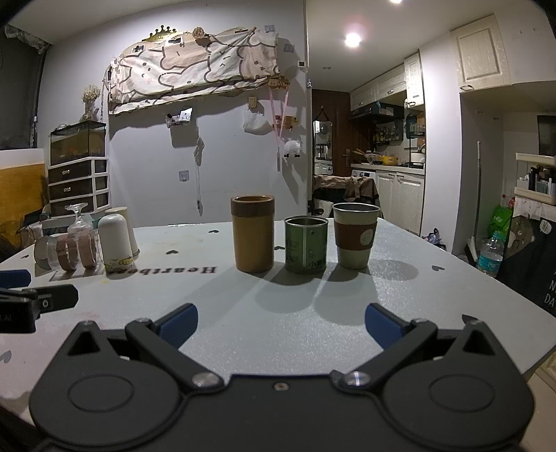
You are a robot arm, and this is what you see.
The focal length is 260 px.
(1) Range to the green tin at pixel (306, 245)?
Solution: 16 inches.
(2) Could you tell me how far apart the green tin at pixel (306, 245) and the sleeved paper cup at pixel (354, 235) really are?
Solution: 3 inches.
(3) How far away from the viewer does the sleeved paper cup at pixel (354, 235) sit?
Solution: 16 inches.
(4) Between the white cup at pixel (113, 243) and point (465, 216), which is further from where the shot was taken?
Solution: Point (465, 216).
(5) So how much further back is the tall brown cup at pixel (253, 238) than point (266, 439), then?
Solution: 15 inches.
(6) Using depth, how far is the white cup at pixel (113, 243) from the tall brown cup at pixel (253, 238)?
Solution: 11 inches.
